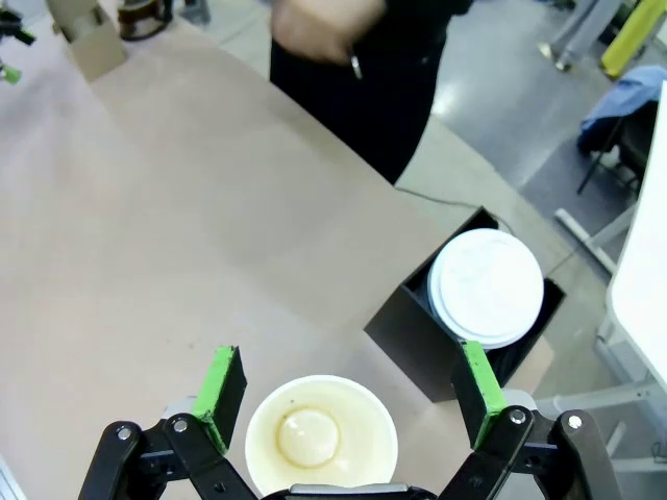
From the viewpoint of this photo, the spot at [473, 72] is 199.3 cm away.
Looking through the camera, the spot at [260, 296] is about 39.6 cm away.
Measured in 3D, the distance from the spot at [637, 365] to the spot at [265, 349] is 175.3 cm.
